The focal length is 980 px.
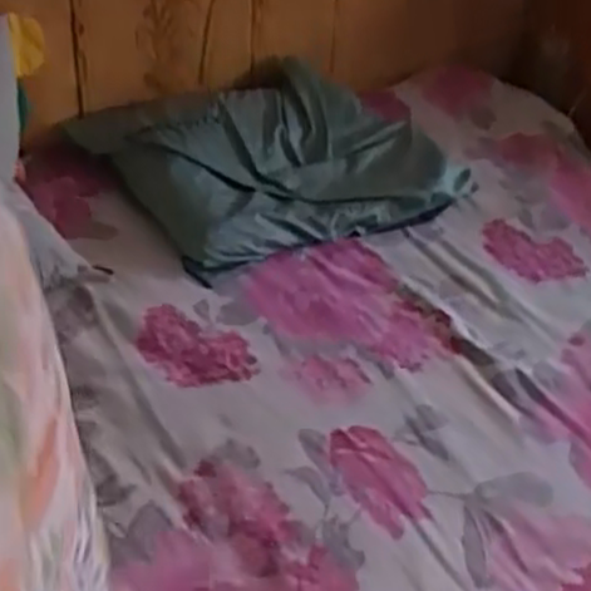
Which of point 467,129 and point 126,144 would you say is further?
point 467,129

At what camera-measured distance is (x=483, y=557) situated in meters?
1.00

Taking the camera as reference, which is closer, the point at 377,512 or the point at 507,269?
the point at 377,512

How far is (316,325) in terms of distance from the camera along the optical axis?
1271mm

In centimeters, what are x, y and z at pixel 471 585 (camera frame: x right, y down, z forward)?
(17.5, 28.9, 97.6)

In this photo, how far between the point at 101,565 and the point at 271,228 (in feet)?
2.47

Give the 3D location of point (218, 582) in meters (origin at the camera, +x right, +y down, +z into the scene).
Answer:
(-0.075, 0.281, 0.956)

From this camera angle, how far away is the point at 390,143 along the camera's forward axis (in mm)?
1460

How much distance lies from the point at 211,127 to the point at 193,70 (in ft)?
0.40

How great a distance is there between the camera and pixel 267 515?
1.01 m

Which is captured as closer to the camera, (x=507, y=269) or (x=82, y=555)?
(x=82, y=555)

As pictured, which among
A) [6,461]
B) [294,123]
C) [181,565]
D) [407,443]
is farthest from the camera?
[294,123]

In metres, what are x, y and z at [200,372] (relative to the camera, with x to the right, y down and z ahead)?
(-0.113, 0.091, 1.157)

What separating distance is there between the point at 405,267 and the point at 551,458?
0.40 metres

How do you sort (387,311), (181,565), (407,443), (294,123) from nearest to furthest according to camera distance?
(181,565)
(407,443)
(387,311)
(294,123)

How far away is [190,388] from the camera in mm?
1138

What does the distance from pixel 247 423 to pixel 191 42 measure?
0.59 meters

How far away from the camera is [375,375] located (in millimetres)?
1174

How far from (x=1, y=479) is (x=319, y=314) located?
886 mm

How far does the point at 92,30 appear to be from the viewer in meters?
1.40

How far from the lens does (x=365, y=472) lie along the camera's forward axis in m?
1.06

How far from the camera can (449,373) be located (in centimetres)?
120.4

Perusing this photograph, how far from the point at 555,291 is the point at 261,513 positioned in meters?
0.56
